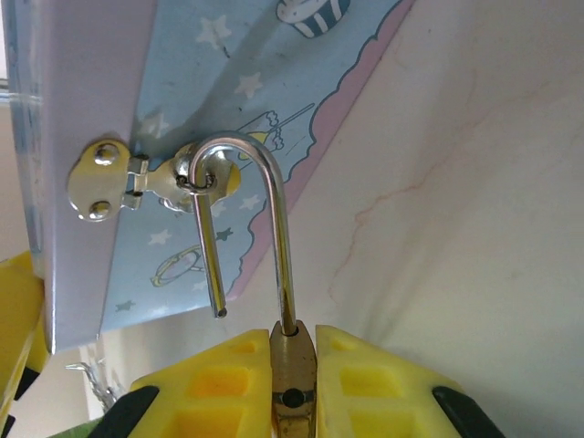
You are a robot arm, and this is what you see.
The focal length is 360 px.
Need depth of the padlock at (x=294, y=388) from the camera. From the lens, the padlock at (x=294, y=388) is about 7.9 cm away.
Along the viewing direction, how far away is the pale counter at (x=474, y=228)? Along the camera's viewing axis, the pale counter at (x=474, y=228) is 7.9 cm out.
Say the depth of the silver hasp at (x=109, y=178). The silver hasp at (x=109, y=178) lies at roughly 7.7 cm from the camera.
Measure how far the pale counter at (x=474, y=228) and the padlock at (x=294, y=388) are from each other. A straight line from the pale counter at (x=474, y=228) to the padlock at (x=294, y=388) would be 5.4 cm long.
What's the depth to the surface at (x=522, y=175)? The distance between the camera and the surface at (x=522, y=175) comes out to 7.1 cm.
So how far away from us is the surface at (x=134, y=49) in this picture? The surface at (x=134, y=49) lies at roughly 6.2 cm from the camera.
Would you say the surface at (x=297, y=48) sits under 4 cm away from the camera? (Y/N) N
